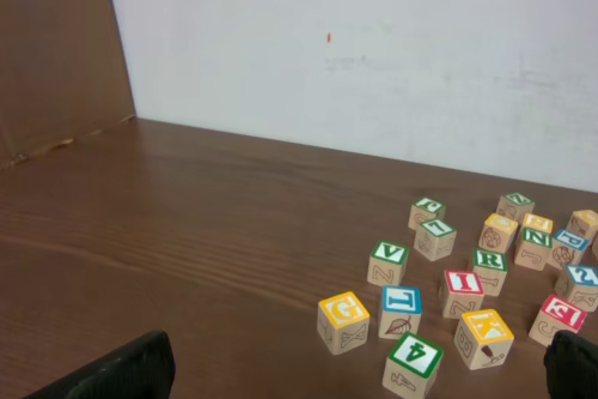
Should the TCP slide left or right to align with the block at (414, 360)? right
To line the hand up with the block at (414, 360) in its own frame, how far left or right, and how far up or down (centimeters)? right 3.9, then down 12.8
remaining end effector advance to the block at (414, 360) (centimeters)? 12.0
